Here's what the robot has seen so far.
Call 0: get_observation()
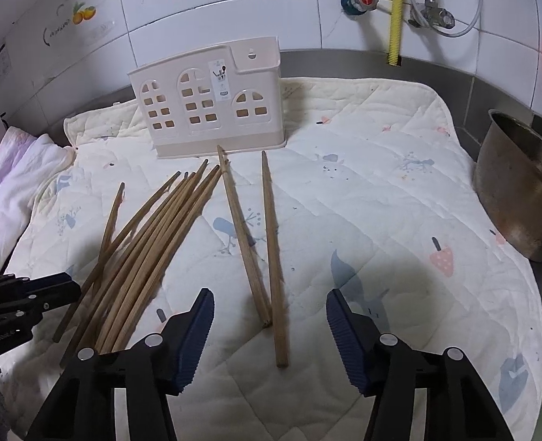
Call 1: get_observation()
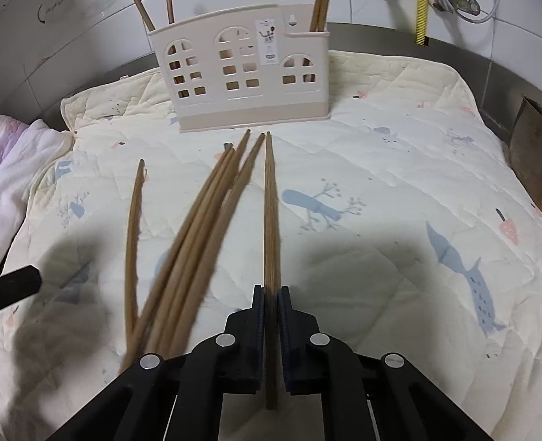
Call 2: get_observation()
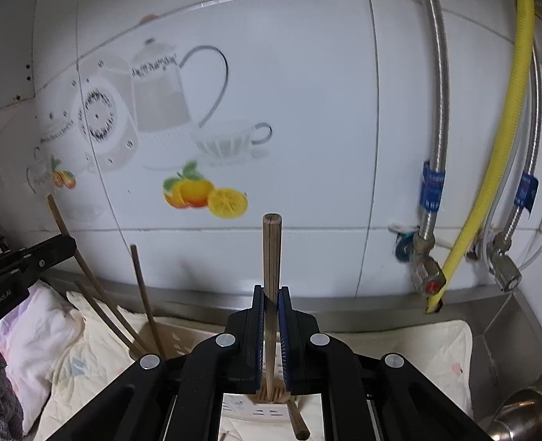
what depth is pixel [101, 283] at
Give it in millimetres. 365 millimeters.
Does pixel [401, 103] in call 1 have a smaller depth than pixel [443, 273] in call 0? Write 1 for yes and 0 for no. 0
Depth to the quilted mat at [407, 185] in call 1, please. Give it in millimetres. 181 millimeters.
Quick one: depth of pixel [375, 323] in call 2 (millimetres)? 301 millimeters.
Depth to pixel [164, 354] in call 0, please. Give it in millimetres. 67 millimeters.
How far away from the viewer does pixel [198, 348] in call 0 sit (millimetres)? 86 millimeters.
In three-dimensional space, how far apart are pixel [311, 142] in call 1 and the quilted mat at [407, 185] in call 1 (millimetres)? 103 millimeters.
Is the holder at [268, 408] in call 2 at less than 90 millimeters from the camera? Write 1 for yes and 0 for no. 0
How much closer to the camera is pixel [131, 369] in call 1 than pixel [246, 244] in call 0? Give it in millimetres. 135 millimeters.
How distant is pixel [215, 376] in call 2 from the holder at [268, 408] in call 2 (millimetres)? 216 millimeters.
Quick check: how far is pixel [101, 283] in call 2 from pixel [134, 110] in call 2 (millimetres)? 328 millimeters.
